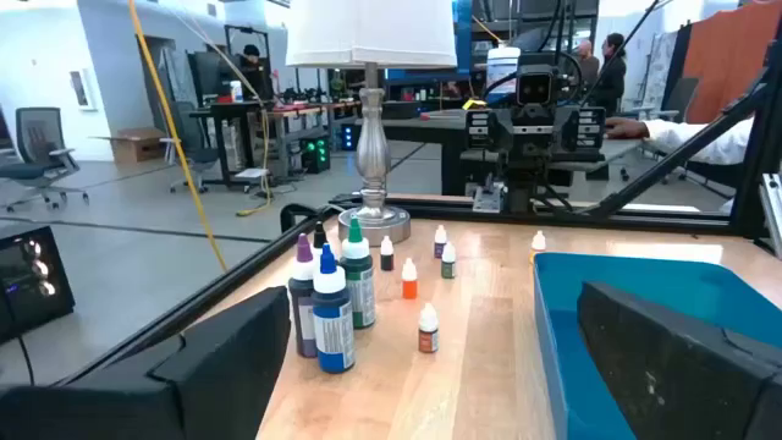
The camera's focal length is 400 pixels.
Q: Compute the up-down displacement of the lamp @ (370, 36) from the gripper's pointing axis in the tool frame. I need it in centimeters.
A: up: 10.6
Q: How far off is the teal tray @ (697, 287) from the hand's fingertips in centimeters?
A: 40.7
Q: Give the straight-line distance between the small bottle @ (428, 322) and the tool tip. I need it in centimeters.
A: 28.5
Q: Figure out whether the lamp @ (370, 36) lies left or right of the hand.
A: left
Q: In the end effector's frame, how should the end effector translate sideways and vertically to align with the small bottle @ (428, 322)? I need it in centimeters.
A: right: 2.2, down: 16.5
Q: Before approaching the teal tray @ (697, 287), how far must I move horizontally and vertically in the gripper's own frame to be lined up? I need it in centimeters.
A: right: 29.1, down: 13.8
